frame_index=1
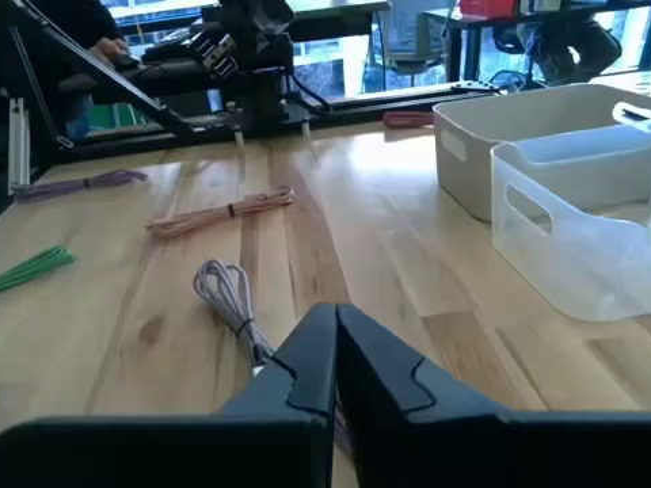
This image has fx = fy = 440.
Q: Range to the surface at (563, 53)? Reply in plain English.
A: It's 279.6 cm away.
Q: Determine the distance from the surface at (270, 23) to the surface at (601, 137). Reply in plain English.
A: Roughly 35.7 cm.
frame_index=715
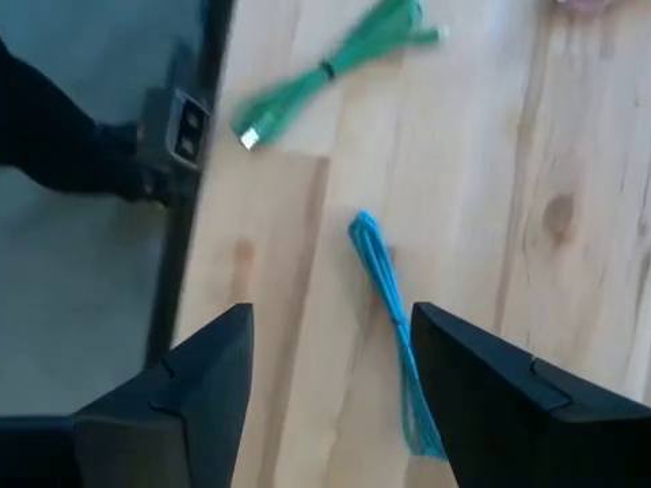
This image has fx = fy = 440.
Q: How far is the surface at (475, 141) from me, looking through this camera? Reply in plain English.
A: Roughly 30.3 cm.
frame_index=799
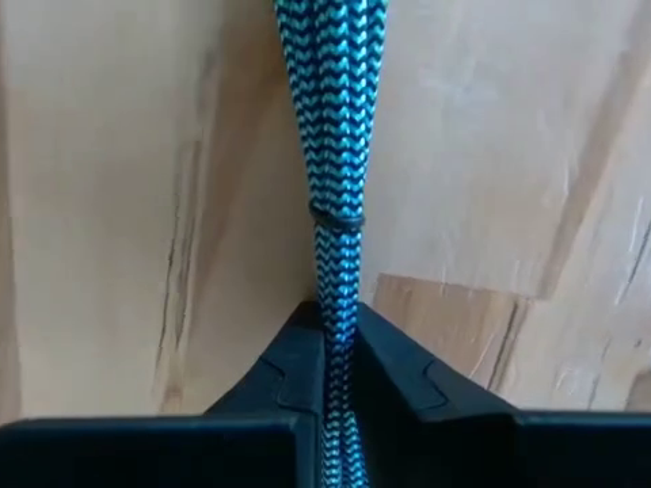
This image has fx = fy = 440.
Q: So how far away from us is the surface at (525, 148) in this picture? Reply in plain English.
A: The depth is 8.8 cm.
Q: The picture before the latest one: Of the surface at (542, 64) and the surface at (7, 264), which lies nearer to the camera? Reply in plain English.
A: That would be the surface at (542, 64).
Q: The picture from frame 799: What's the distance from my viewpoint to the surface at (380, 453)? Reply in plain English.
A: Looks like 7.4 cm.
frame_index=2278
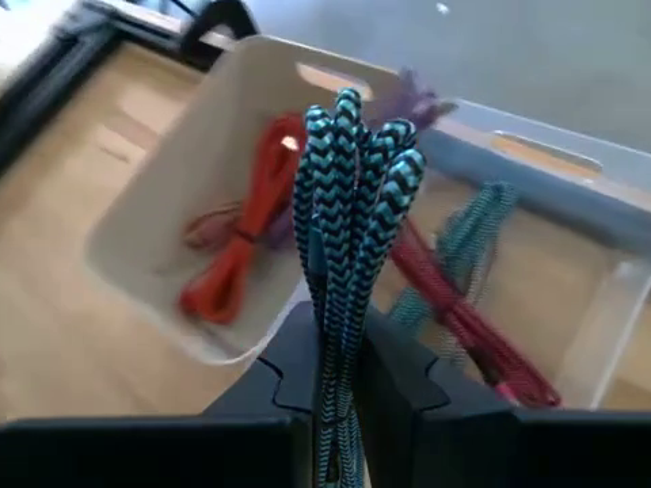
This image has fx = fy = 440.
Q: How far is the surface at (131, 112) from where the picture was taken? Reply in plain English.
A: 41.8 cm.
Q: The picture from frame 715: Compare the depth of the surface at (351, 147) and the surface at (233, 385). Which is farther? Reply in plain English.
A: The surface at (351, 147) is further away.
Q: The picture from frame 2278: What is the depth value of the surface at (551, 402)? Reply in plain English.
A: About 21.9 cm from the camera.
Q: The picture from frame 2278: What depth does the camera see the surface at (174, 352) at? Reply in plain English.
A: 30.6 cm, roughly.
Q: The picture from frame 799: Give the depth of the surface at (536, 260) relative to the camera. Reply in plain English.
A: I'd say 9.7 cm.
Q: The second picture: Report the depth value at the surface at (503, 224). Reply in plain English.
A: Roughly 29.7 cm.
